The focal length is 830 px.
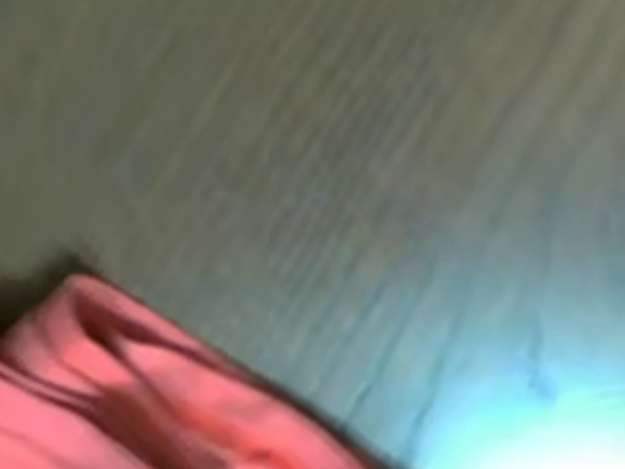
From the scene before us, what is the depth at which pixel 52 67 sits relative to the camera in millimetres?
213

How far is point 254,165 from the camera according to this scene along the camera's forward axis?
216mm

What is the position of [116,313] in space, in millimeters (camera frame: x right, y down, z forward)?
(-53, 21, 224)

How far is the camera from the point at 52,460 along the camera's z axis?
231 mm

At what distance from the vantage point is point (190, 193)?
21.8 centimetres

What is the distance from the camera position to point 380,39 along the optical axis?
20.9cm

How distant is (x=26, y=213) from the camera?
220 mm

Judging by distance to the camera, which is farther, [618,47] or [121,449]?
[121,449]

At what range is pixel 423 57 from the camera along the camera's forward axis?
21.0cm

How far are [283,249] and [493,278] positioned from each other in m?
0.055

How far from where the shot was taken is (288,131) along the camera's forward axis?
0.214 metres

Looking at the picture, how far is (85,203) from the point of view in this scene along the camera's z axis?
21.9 cm

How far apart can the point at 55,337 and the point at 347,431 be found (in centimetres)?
8.3

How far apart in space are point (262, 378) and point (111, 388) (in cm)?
4.1

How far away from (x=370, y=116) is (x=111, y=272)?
0.263 ft

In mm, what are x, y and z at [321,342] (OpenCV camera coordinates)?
(2, 28, 224)

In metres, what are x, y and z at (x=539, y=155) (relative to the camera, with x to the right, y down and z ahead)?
(0.057, -0.021, 0.214)

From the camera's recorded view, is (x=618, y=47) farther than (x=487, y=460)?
No

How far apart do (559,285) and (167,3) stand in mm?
124

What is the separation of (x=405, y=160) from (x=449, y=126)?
0.045 ft
